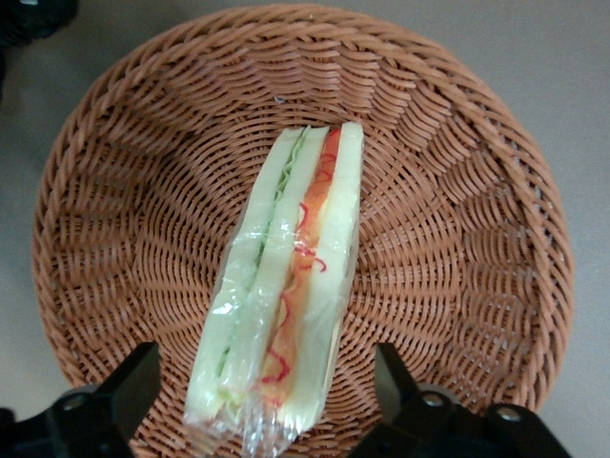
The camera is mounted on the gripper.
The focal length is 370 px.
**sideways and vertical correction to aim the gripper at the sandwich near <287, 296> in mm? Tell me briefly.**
Roughly 4 millimeters to the right and 32 millimeters up.

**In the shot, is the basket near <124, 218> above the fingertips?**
Yes.

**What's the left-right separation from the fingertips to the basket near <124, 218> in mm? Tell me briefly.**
Close to 108 millimeters to the left.

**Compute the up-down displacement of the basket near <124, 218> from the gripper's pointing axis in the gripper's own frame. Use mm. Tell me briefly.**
Roughly 48 millimeters up.

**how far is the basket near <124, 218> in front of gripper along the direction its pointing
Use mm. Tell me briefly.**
89 millimeters more.

